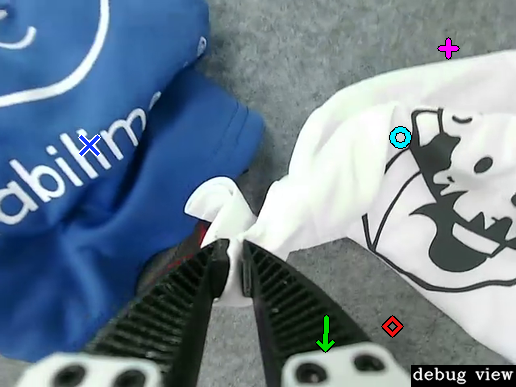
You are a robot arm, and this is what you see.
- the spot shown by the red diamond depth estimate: 24.9 cm
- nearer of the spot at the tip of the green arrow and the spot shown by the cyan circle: the spot at the tip of the green arrow
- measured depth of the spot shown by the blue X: 13.8 cm
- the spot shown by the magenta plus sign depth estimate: 21.7 cm
